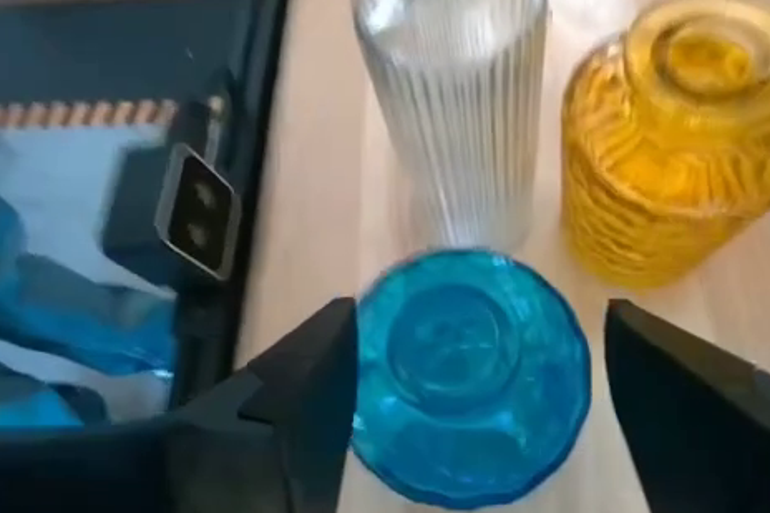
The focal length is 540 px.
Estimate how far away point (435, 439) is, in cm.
11.5
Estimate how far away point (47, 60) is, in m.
1.33
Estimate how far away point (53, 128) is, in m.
1.32
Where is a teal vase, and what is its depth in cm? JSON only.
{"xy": [467, 369], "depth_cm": 11.7}
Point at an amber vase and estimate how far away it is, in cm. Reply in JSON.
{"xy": [691, 130], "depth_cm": 13.4}
